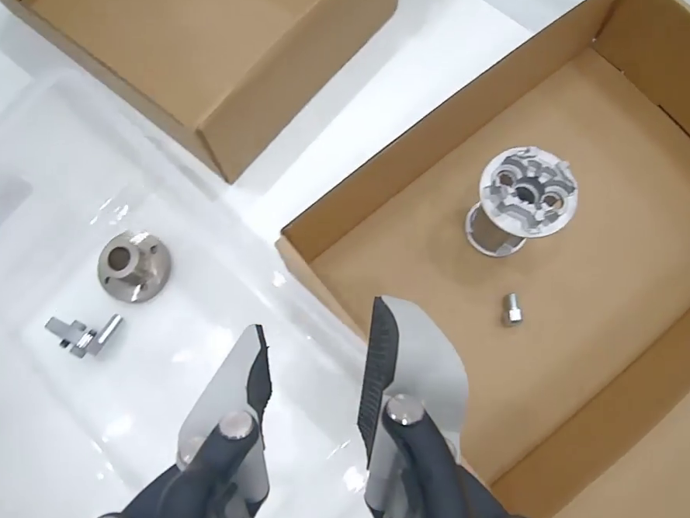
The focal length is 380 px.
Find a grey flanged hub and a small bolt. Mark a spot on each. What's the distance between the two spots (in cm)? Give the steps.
Grey flanged hub: at (134, 265), depth ≈ 27.1 cm
Small bolt: at (512, 309), depth ≈ 26.0 cm
Difference across the image ≈ 27.4 cm
Depth difference = 27.1 - 26.0 = 1.1 cm
Distance = √(difference across the image² + depth difference²) = √(27.4² + 1.1²) = 27.4 cm
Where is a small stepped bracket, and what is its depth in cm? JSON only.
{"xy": [82, 337], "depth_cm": 26.9}
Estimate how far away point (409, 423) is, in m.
0.08
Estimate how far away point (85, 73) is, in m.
0.32
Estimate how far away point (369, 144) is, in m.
0.30
